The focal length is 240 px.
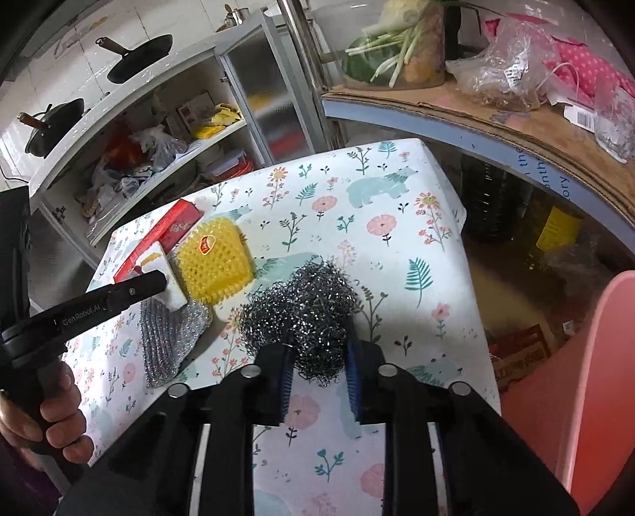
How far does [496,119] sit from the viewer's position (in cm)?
17.6

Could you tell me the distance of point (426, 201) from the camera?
0.17 m

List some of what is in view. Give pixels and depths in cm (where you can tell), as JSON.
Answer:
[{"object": "pink bin", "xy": [576, 377]}, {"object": "grey steel wool ball", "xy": [302, 306], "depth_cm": 12.1}, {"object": "cardboard-covered shelf", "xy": [496, 119], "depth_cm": 17.6}]

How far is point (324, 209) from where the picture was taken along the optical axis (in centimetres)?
20.9

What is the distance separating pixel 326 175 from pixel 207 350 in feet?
0.63

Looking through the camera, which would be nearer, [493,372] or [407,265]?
[493,372]

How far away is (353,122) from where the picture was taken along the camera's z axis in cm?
36.3

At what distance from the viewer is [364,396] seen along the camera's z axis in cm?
6.9

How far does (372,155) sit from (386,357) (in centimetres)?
19.2

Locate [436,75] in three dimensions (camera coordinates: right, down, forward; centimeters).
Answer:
(18.1, -28.5, 26.1)

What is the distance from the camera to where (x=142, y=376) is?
0.499 ft

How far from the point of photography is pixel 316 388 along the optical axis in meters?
0.12

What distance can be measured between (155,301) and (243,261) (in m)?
0.10

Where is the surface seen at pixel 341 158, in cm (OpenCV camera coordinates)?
(2.4, -10.8, 23.8)

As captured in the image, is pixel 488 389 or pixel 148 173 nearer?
pixel 488 389

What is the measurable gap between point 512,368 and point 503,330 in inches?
7.46

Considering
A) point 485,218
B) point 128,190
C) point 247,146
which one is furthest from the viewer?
point 247,146

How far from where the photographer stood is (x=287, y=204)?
230mm
